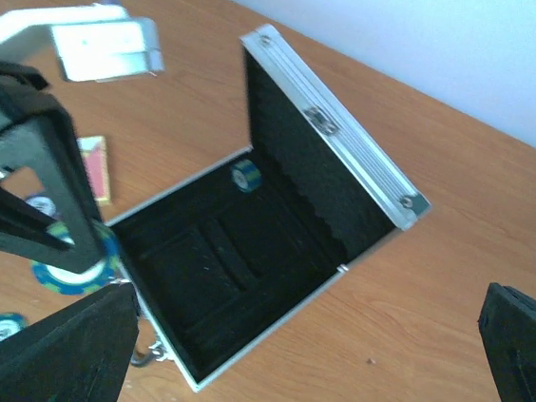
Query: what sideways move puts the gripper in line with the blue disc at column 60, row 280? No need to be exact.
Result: left 5 in
